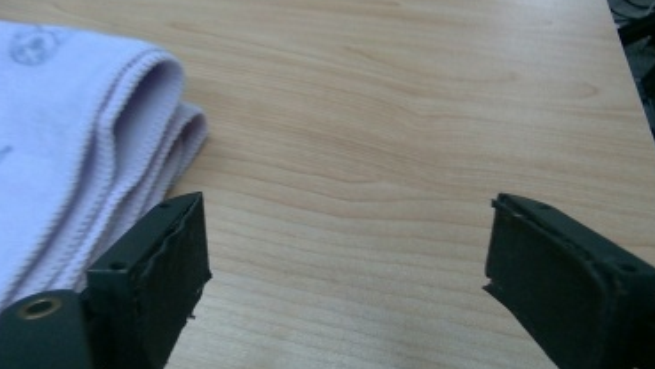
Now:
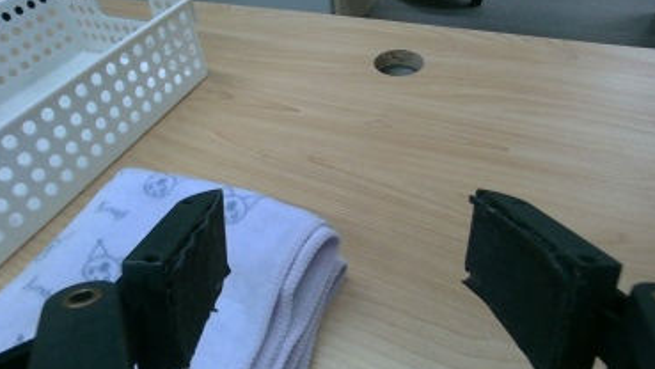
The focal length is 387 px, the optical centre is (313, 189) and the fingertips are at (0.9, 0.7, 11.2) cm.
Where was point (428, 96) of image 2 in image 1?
out of view
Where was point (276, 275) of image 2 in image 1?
[89, 108]
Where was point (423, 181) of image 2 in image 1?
[305, 38]
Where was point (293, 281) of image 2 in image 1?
[112, 111]
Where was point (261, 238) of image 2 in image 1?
[73, 72]
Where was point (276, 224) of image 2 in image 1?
[94, 55]
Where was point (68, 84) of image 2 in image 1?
out of view
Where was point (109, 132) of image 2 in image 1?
out of view
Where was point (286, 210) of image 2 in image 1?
[111, 40]
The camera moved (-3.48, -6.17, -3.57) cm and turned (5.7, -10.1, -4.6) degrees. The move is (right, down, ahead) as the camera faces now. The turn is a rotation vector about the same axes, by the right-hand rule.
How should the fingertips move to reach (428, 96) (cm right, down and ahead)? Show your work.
Same point in image 1: out of view, so can't triangulate
Estimated depth ≈ 34.2 cm
Right of the camera = (x - centre x) * depth / focal length = (428 - 313) * 34.2 / 387 = 10.2 cm
Down from the camera = (y - centre y) * depth / focal length = (96 - 189) * 34.2 / 387 = -8.2 cm
From the fingertips = (right, down, depth) - fingertips = (10.2, -8.2, 34.2) - (0.9, 0.7, 11.2) = (9.3, -8.9, 23.0) cm
Between the fingers? no
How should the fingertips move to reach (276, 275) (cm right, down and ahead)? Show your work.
Same point in image 1: (89, 108)
Lens distortion: small
Corrected for the turn = (89, 108) rotated by (-5.7, 10.1, 4.6) degrees = (180, 139)
Shift in y = 139 - 275 = -136 px
Pixels from centre = 139 - 189 = -50 px
Depth = (focal length * move down - pixels from centre * move ahead) / shift = (387 * (-6.17) - (-50) * (-3.57)) / (-136) = (-2387.79 - 178.5) / (-136) = -2566.29 / (-136) = 18.9 cm
Right of the camera = (x - centre x) * depth / focal length = (276 - 313) * 18.9 / 387 = -1.8 cm
Down from the camera = (y - centre y) * depth / focal length = (275 - 189) * 18.9 / 387 = 4.2 cm
From the fingertips = (right, down, depth) - fingertips = (-1.8, 4.2, 18.9) - (0.9, 0.7, 11.2) = (-2.7, 3.5, 7.7) cm
Between the fingers? no
